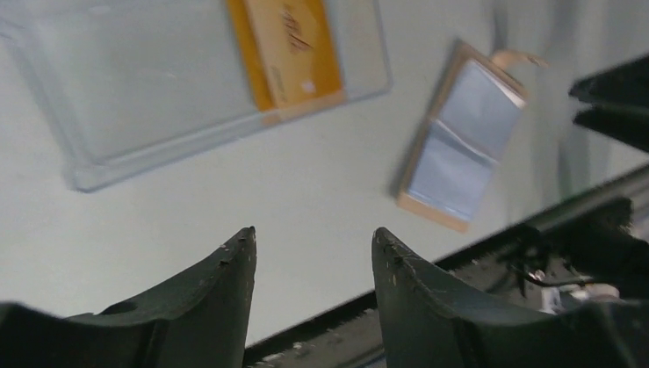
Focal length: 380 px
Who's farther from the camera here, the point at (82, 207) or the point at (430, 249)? point at (430, 249)
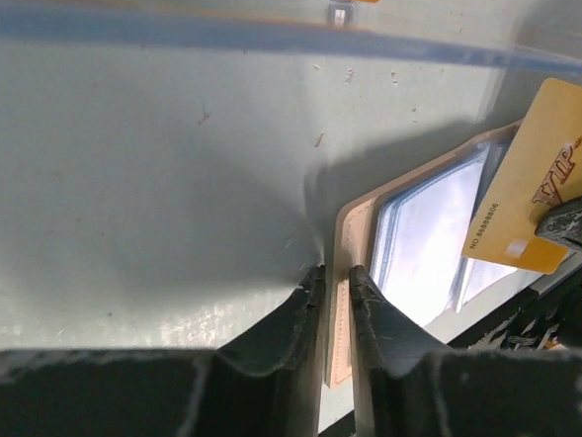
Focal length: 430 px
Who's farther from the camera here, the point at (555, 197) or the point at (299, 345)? point at (555, 197)
